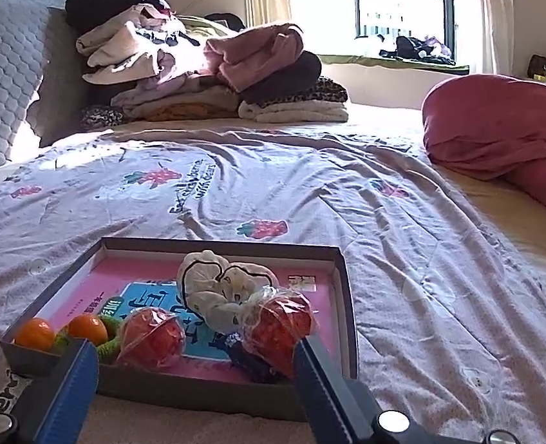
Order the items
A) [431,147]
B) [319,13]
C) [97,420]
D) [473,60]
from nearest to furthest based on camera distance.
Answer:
[97,420] → [431,147] → [473,60] → [319,13]

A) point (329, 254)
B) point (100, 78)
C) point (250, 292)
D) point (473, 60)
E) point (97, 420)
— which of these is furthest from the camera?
point (473, 60)

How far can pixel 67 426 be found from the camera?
0.248ft

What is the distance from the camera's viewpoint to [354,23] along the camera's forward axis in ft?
10.543

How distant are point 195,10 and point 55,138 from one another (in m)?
1.883

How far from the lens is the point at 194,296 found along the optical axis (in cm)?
33.9

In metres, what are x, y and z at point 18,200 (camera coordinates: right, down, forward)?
(-0.482, -0.048, 0.645)

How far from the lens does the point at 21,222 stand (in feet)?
1.857

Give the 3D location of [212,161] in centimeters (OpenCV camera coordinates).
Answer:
(-12.9, -13.1, 84.3)

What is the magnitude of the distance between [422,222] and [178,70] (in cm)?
110.7

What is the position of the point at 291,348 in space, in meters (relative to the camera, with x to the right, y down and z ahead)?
(0.014, 0.083, 0.254)

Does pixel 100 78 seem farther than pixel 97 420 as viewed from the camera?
Yes

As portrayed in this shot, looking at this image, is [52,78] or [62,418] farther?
[52,78]

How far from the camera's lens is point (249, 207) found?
2.090 ft

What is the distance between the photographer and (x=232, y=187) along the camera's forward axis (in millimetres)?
707

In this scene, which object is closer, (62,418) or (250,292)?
(62,418)

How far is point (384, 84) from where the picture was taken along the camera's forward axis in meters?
2.797

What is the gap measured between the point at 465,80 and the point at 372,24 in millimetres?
2822

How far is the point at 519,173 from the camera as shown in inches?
29.48

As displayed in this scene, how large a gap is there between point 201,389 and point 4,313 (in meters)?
0.263

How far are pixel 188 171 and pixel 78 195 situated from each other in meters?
0.227

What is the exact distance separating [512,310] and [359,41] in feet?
10.049

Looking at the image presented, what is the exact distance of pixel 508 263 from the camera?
0.479m
